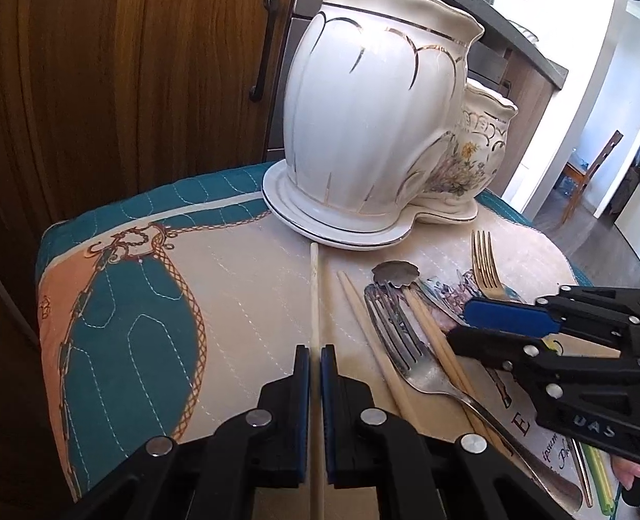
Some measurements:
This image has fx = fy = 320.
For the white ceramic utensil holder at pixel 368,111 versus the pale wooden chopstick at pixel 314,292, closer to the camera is the white ceramic utensil holder.
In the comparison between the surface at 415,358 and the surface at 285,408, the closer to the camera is the surface at 285,408.
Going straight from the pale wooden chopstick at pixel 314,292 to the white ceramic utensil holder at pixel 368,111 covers 9.2 centimetres.
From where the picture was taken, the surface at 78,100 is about 25.4 centimetres away.
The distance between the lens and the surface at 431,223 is 23.4 centimetres.
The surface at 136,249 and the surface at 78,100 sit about 27.5 centimetres from each other.
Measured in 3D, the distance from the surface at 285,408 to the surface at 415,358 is 9.2 centimetres.
